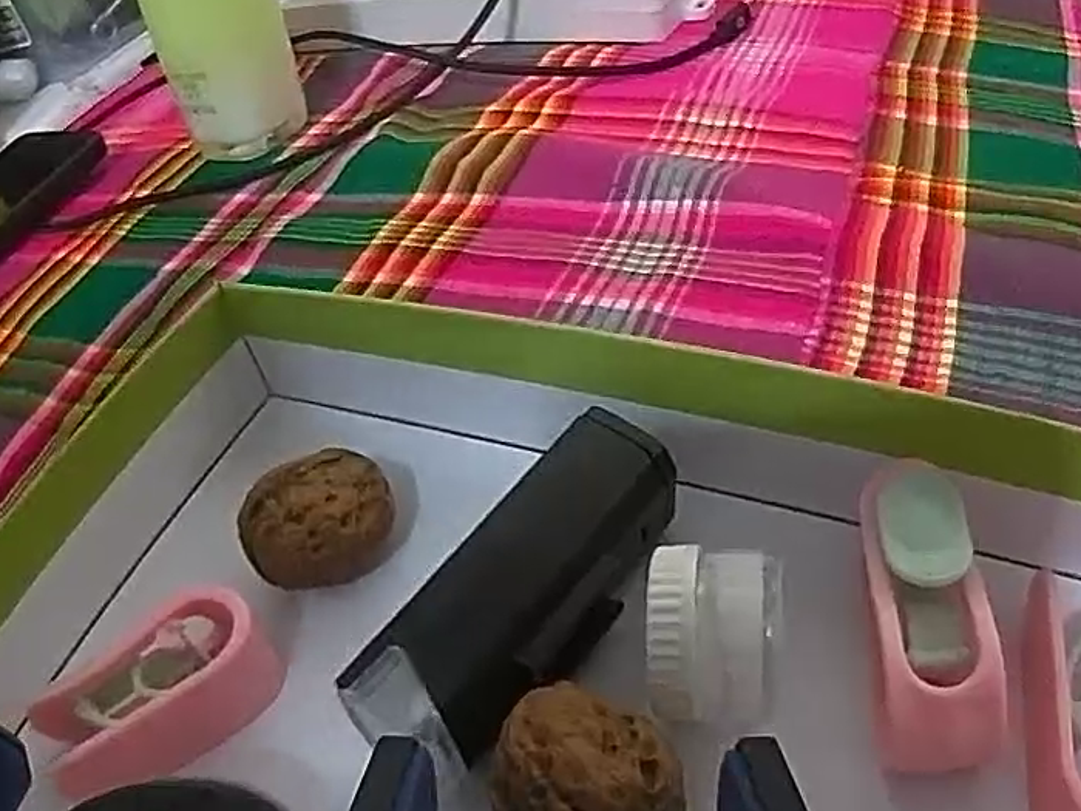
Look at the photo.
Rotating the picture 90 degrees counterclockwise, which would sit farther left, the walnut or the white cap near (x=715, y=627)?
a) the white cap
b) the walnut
a)
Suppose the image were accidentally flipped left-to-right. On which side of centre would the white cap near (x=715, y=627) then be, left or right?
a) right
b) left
b)
